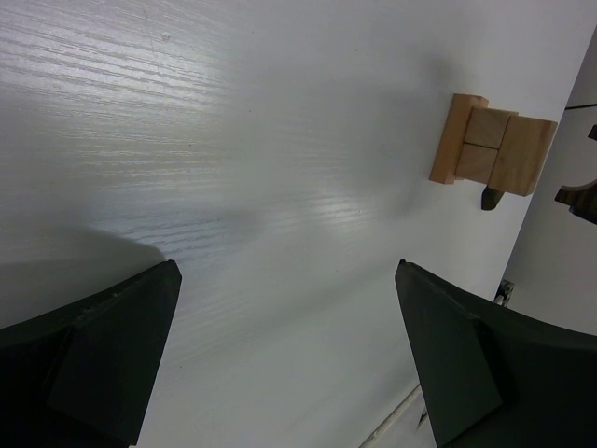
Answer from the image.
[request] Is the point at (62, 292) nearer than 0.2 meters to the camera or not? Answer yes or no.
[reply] Yes
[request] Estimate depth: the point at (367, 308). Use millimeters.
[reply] Around 317 millimeters.
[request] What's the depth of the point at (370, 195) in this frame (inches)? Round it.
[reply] Roughly 10 inches.
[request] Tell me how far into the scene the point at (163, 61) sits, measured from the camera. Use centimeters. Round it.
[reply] Close to 12 centimeters.
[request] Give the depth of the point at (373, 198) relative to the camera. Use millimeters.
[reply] 260 millimeters.
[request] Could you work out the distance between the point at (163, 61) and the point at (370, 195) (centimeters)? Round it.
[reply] Looks like 17 centimeters.
